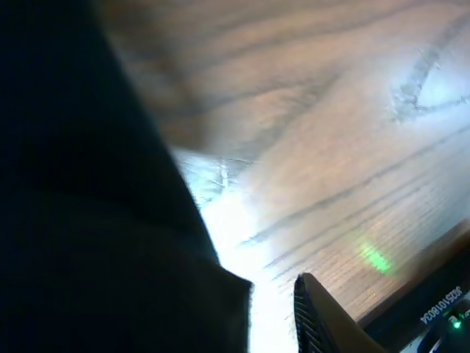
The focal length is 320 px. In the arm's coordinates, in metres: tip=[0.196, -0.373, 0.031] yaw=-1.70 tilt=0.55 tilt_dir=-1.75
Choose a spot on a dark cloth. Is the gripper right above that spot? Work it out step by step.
Dark cloth: pixel (30, 133)
Going straight down, the gripper lands at: (206, 222)
Gap right in the image ≈ -0.046 m
Gap up in the image ≈ 0.046 m
Image right, in the arm's axes = (cos(yaw), sin(yaw)) = (cos(-1.70), sin(-1.70)) = (-0.129, -0.992)
Image up, in the arm's axes = (-sin(yaw), cos(yaw)) = (0.992, -0.129)
Move = gap right * image right + gap up * image up = -0.046 * (-0.129, -0.992) + 0.046 * (0.992, -0.129) = (0.052, 0.040) m
Target = tip + move = (0.196, -0.373) + (0.052, 0.040) = (0.248, -0.333) m
Length of the move = sqrt(0.052^2 + 0.040^2) = 0.066 m
Lined up (within 0.02 m)? 0.066 >= 0.02, so no
